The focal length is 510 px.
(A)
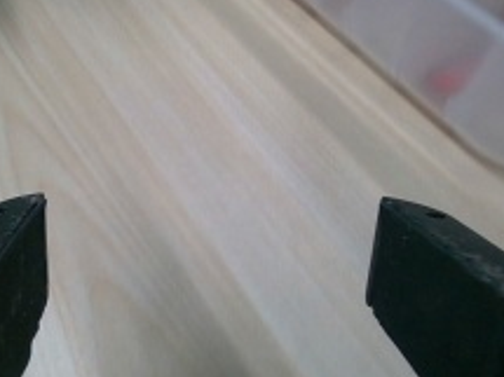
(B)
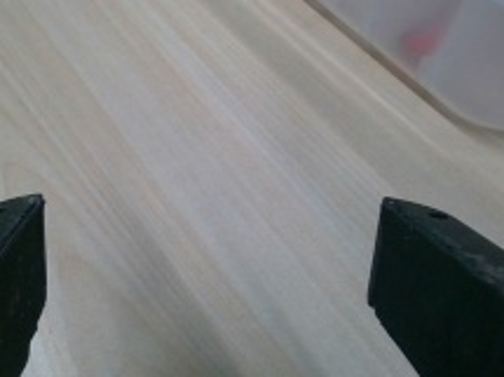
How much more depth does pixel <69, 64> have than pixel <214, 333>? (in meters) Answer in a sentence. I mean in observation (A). Along the viewing axis, pixel <69, 64> lies beyond pixel <214, 333> by 0.057 metres.
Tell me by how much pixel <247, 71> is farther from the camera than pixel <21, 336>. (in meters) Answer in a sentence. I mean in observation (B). Measured from the camera, pixel <247, 71> sits behind pixel <21, 336> by 0.107 metres.
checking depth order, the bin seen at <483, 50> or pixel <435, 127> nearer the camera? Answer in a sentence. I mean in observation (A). For the bin seen at <483, 50> versus pixel <435, 127>, closer to the camera is the bin seen at <483, 50>.
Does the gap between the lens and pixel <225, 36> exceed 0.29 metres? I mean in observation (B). no
